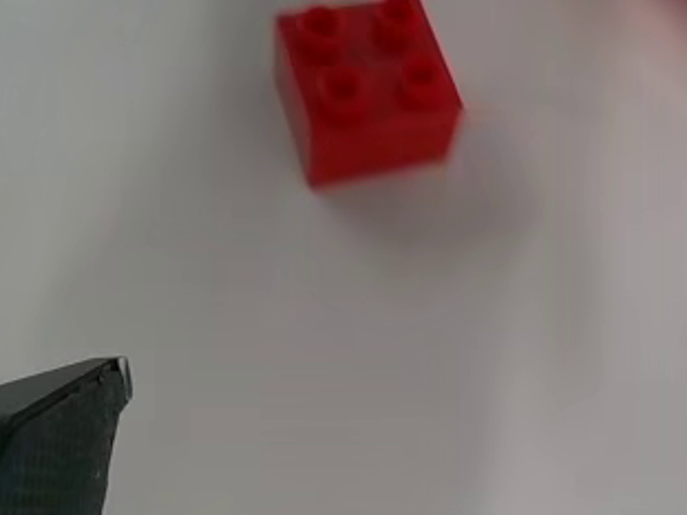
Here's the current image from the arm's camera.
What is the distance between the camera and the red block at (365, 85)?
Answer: 16.8 centimeters
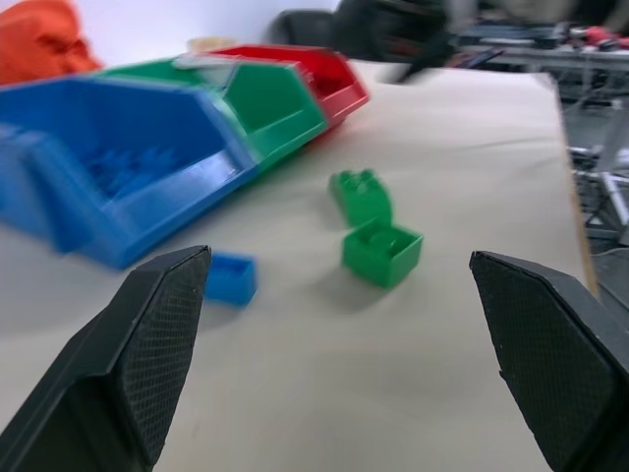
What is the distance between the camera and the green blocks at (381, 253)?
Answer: 20.8 centimeters
